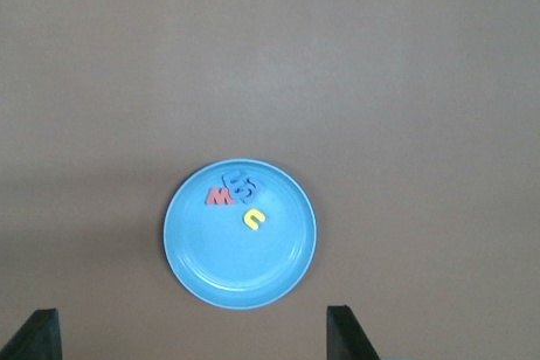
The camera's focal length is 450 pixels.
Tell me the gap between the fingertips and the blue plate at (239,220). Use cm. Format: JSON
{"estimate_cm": 44.2}
